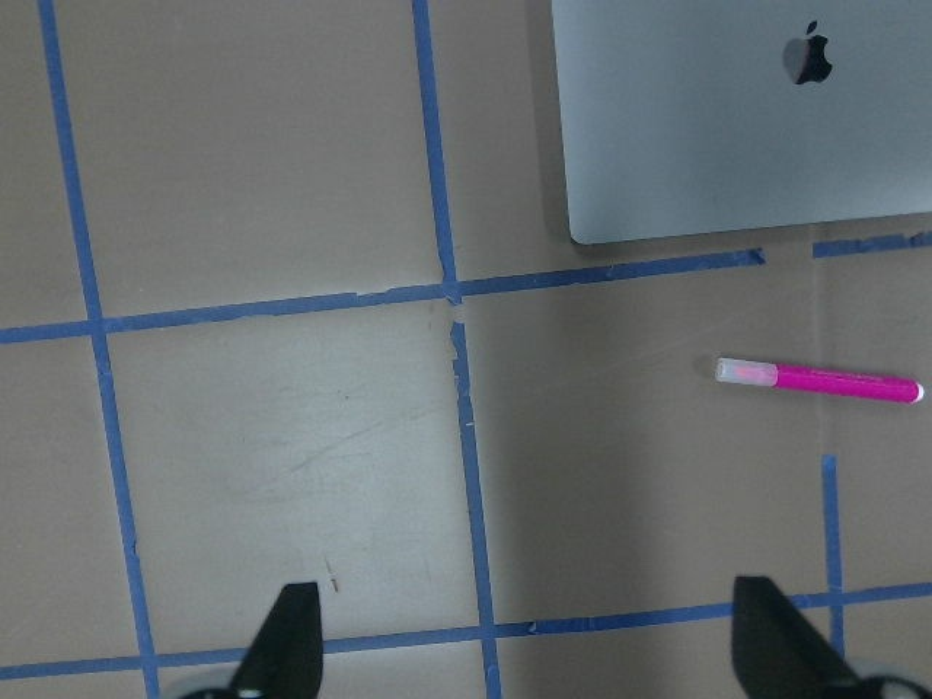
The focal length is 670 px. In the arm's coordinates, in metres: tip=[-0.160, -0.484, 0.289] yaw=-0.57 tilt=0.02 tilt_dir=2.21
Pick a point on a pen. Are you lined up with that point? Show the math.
Pen: pixel (817, 379)
Where the gripper would land: (497, 393)
Offset right in the picture: about 0.210 m
Offset up in the picture: about 0.010 m
Picture right, in the arm's axes = (cos(yaw), sin(yaw)) = (cos(-0.57), sin(-0.57)) = (0.842, -0.540)
Picture up, in the arm's axes = (-sin(yaw), cos(yaw)) = (0.540, 0.842)
Move = offset right * picture right + offset up * picture up = 0.210 * (0.842, -0.540) + 0.010 * (0.540, 0.842) = (0.182, -0.105) m
Goal = tip + move = (-0.160, -0.484) + (0.182, -0.105) = (0.022, -0.589) m
Distance to move = sqrt(0.182^2 + (-0.105)^2) = 0.210 m
Lined up (within 0.02 m)? 0.210 >= 0.02, so no
